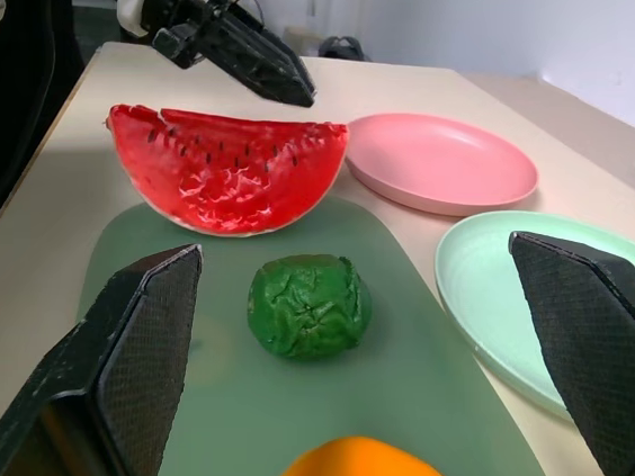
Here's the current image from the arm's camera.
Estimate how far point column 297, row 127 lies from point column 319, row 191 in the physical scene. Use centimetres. 4.7
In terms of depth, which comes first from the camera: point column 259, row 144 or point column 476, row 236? point column 259, row 144
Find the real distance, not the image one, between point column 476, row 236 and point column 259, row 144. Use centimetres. 18.0
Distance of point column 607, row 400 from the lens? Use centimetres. 7.1
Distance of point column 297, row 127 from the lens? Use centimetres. 30.4
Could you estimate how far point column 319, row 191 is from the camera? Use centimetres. 31.7
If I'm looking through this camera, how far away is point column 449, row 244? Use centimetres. 32.7
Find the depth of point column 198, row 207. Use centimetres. 30.3
